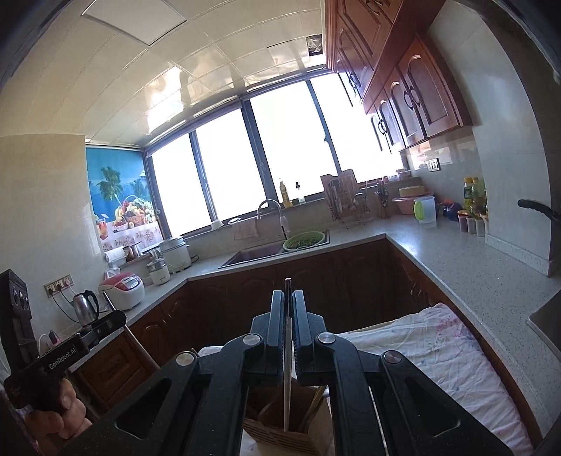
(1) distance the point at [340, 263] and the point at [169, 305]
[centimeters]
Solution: 114.4
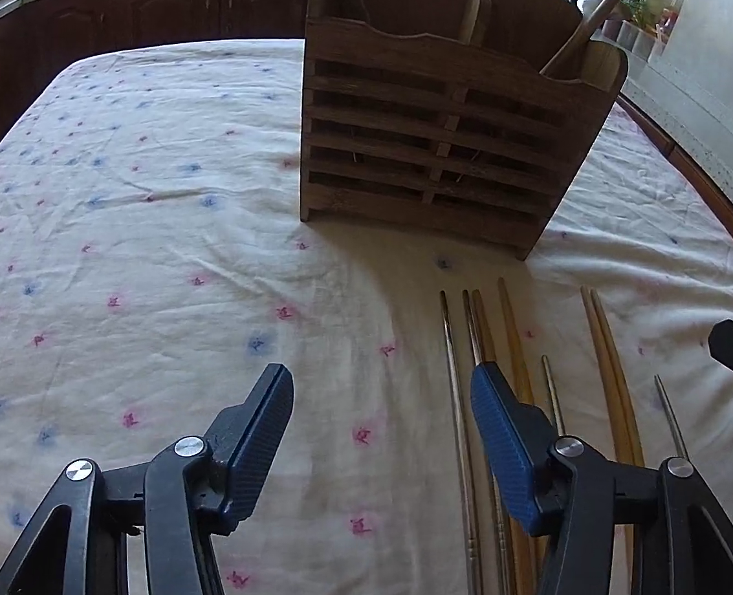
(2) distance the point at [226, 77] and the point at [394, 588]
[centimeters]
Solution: 40.4
